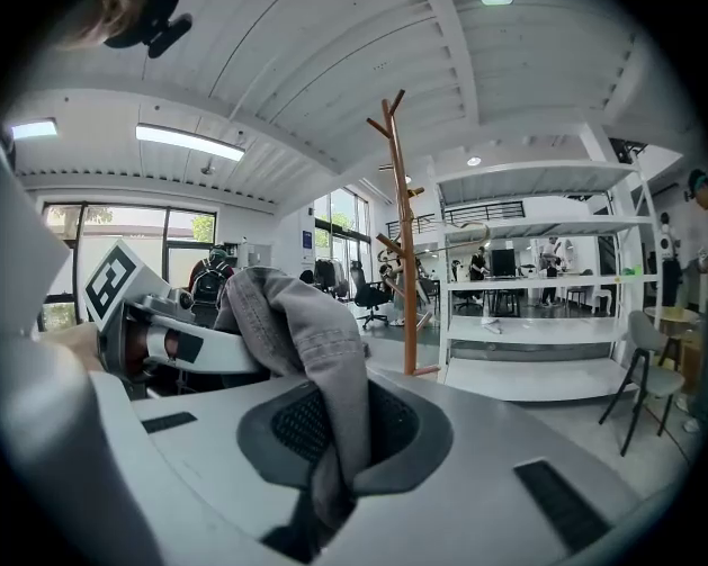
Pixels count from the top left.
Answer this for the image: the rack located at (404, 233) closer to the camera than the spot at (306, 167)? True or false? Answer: True.
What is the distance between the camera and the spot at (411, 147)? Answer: 172.9 cm.
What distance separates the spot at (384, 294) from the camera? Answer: 279.3 cm.
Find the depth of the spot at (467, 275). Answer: 136.5 cm.
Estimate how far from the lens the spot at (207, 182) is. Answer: 211.3 cm.
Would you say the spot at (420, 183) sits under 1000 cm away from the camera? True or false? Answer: True.
